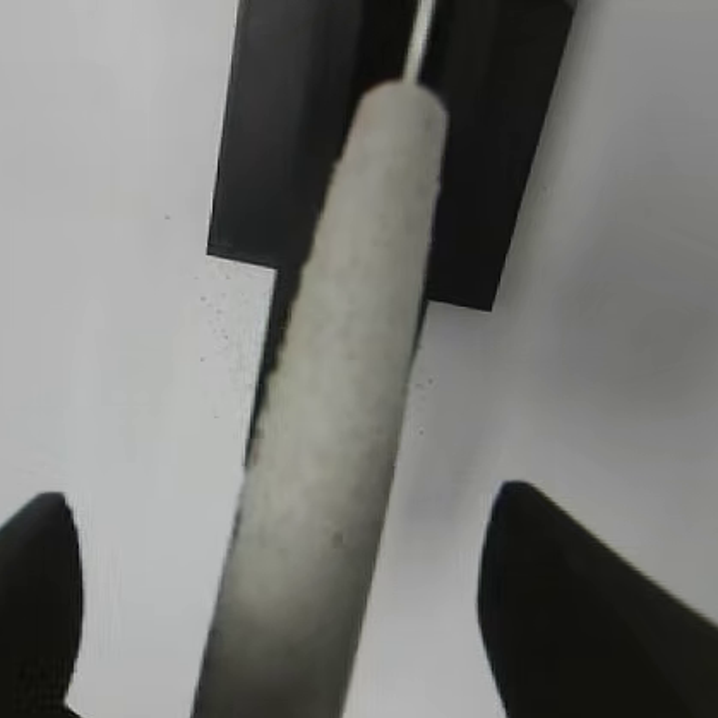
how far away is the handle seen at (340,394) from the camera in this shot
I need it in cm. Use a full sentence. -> The handle seen at (340,394) sits 9.1cm from the camera.
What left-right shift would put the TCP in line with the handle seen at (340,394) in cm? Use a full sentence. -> The left/right displacement of the handle seen at (340,394) relative to the tool tip is 0.6cm right.
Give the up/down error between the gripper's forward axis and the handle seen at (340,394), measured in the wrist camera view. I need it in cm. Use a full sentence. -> Seen from the wrist camera, the handle seen at (340,394) sits off the gripper axis vertically, at 3.4cm up.
